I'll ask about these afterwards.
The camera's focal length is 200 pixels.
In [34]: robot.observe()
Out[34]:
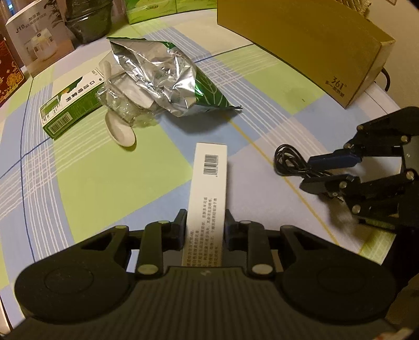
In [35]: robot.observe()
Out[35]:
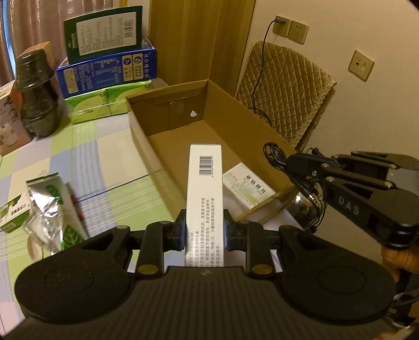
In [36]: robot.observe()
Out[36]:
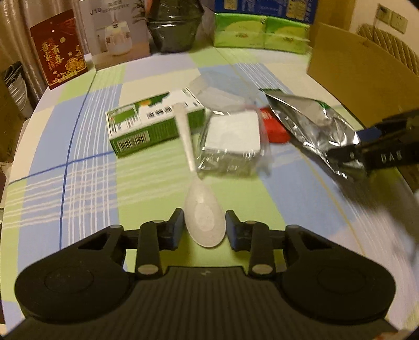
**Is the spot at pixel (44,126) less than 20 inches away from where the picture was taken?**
yep

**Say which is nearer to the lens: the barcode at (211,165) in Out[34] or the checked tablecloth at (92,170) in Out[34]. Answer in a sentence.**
The barcode is the nearer one.

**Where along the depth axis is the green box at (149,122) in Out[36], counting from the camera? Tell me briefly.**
8.1 inches, roughly.

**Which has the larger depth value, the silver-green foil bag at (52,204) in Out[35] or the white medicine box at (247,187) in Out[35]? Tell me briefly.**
Probably the white medicine box.

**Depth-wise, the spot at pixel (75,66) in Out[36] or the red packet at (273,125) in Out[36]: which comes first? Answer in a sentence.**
I'd say the red packet at (273,125) in Out[36].

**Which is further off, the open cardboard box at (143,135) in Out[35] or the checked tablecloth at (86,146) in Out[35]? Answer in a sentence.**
The checked tablecloth is further away.

